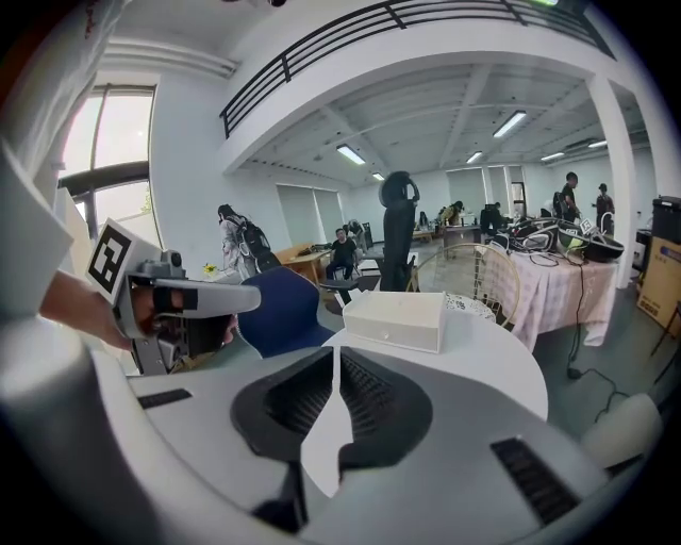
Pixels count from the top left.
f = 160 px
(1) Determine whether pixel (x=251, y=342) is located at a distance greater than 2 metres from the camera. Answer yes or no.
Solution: no
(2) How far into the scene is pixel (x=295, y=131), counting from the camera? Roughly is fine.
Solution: 2.1 metres
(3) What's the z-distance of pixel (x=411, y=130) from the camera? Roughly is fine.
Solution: 2.5 metres
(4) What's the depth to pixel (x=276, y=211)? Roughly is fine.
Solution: 3.4 metres
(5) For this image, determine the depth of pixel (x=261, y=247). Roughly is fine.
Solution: 1.8 metres
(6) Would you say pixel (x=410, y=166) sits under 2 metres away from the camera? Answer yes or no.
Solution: no
